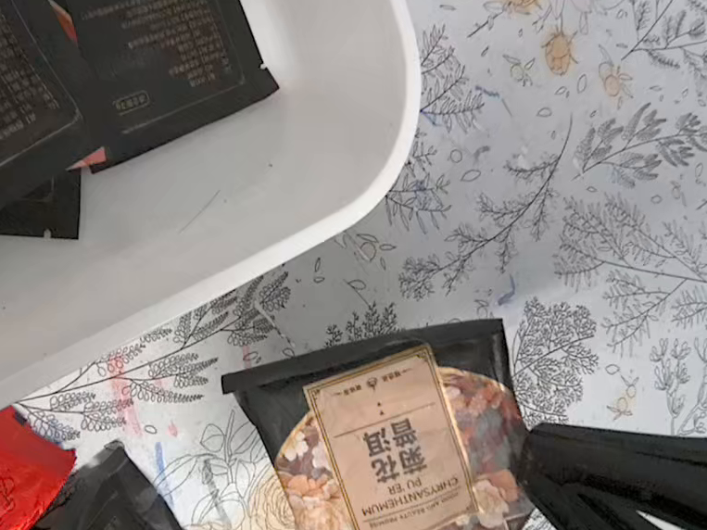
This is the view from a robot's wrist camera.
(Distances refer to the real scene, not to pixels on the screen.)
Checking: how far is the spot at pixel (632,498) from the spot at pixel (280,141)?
Best guess: 15.2 cm.
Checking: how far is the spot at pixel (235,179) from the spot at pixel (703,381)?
Best guess: 28.5 cm.
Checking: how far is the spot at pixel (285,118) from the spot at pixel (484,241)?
Best guess: 11.1 cm.
